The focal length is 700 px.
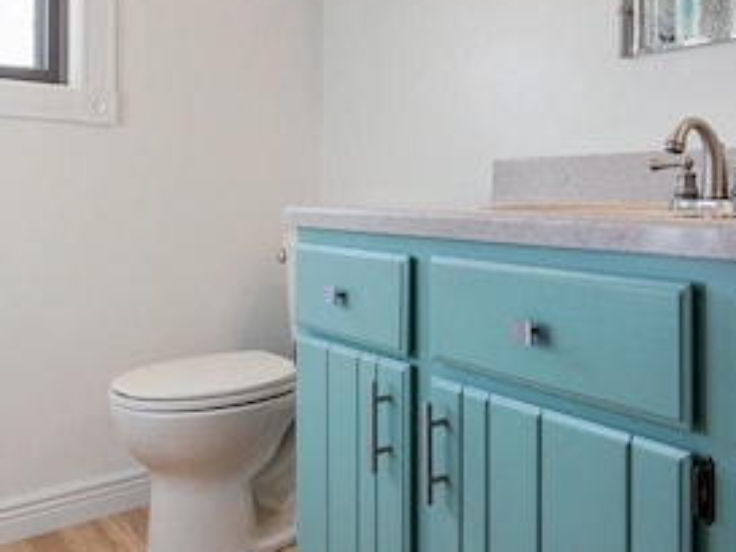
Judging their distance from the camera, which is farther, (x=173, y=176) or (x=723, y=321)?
(x=173, y=176)

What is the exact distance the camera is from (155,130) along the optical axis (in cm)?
209

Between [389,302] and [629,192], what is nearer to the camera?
[389,302]

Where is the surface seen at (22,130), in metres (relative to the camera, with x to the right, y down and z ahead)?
(-0.88, -0.39, 1.92)

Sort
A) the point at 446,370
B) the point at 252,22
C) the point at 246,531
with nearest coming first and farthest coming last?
1. the point at 446,370
2. the point at 246,531
3. the point at 252,22

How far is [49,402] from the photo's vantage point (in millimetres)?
2035

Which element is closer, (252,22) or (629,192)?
(629,192)

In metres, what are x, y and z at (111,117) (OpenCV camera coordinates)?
(-0.69, -0.45, 2.02)

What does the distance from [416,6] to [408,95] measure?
0.81 ft

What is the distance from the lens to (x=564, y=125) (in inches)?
59.2

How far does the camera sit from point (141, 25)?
2.03 meters

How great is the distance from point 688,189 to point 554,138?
0.48 metres

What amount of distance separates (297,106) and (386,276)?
4.40ft

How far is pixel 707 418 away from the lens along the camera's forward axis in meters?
0.71

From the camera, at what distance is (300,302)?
4.47 ft

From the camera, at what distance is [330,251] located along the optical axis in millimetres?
1269

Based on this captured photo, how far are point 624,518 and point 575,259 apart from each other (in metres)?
0.30

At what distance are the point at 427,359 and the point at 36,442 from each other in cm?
138

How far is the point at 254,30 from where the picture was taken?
2.21 m

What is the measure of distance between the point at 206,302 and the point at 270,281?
8.5 inches

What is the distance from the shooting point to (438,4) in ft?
5.98

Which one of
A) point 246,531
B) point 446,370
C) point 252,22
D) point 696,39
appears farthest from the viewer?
point 252,22

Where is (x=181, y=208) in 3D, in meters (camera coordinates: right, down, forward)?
(-0.53, -0.21, 2.16)
